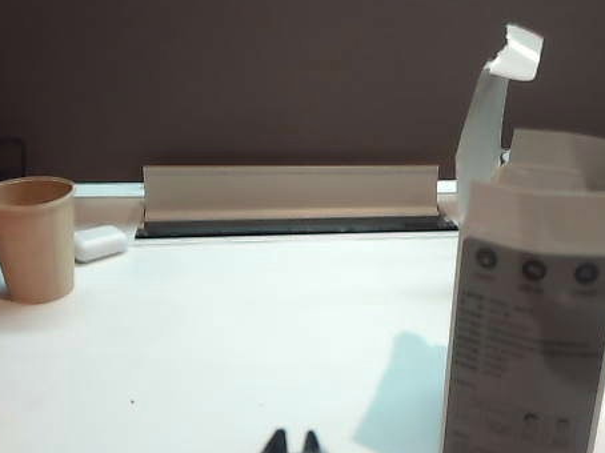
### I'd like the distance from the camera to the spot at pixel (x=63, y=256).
about 543 millimetres

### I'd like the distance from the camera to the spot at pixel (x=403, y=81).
about 766 millimetres

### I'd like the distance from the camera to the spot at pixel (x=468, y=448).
about 323 millimetres

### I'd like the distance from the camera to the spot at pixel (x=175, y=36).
about 717 millimetres

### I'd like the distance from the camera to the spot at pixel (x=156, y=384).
about 441 millimetres

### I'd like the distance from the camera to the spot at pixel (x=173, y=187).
about 752 millimetres

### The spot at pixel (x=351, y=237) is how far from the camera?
about 692 millimetres

